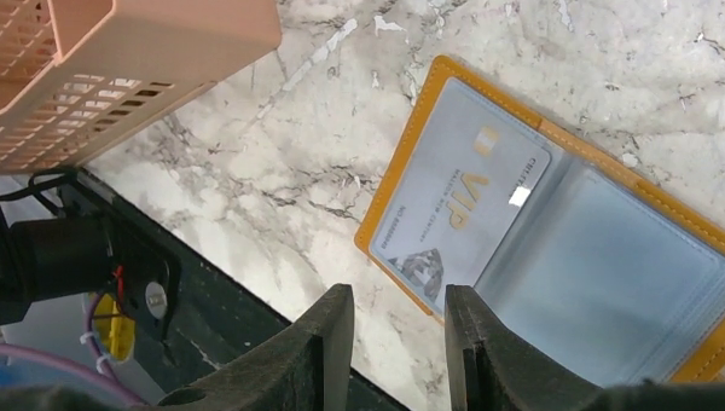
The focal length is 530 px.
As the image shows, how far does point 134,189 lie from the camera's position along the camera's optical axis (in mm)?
433

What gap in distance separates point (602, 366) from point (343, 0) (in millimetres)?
206

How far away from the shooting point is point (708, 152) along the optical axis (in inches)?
6.38

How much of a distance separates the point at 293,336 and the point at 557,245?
4.82 inches

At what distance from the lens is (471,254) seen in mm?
216

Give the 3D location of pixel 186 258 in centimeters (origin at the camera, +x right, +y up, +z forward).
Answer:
(-12.5, -3.9, 39.4)

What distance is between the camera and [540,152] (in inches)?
7.54

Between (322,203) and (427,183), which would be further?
(322,203)

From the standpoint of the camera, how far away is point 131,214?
0.440 metres

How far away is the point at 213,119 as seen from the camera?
352 mm

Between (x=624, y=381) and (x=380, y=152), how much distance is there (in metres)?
0.149

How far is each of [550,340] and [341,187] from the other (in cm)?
13.5

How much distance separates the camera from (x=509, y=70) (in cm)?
20.9

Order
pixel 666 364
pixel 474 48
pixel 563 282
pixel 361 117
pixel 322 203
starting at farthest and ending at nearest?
pixel 322 203 → pixel 361 117 → pixel 474 48 → pixel 563 282 → pixel 666 364

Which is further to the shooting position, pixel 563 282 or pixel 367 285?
pixel 367 285

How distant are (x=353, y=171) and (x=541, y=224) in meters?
0.110

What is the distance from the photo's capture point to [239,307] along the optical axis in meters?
0.354

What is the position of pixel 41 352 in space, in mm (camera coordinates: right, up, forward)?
(-337, -157, 587)

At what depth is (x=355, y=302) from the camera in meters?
0.280

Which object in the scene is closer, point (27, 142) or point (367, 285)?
point (367, 285)

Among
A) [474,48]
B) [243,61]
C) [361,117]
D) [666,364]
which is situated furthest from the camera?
[243,61]

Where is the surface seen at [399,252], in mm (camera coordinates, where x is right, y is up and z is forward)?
(18, -22, 245)

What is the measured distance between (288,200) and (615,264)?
190mm
